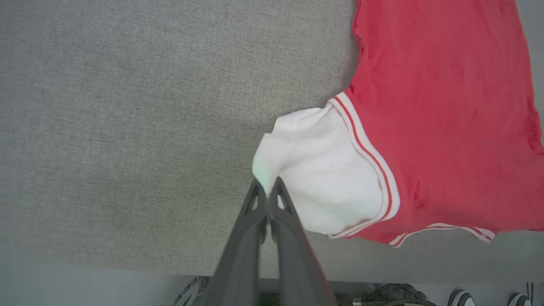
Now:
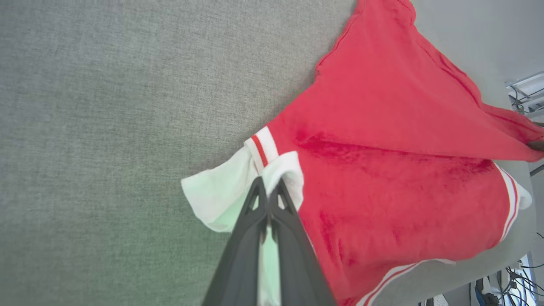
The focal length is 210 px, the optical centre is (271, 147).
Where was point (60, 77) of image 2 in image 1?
[213, 43]
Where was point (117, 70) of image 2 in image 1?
[248, 42]
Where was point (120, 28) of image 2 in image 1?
[251, 11]
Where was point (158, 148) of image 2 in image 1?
[270, 100]
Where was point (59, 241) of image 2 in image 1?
[203, 151]
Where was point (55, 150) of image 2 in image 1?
[207, 91]
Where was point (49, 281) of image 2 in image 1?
[193, 176]
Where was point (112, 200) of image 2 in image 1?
[238, 130]
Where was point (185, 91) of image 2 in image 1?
[291, 61]
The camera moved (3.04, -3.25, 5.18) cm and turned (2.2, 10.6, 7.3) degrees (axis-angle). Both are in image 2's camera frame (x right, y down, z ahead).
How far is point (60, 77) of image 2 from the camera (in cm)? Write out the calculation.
Match in image 1: (213, 43)
Lens distortion: too large to triangulate
Estimated depth ~ 11.4 cm
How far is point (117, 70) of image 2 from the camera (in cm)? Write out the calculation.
Match in image 1: (248, 42)
Lens distortion: small
Corrected for the turn = (248, 42) rotated by (-2.2, -10.6, -7.3) degrees = (195, 54)
Shift in x = 195 - 117 = 78 px
Pixels from centre = 195 - 271 = -76 px
Depth = (focal length * move right - pixels from centre * move ahead) / shift = (210 * 3.04 - (-76) * 5.18) / 78 = (638.4 - (-393.68)) / 78 = 1032.08 / 78 = 13.2 cm
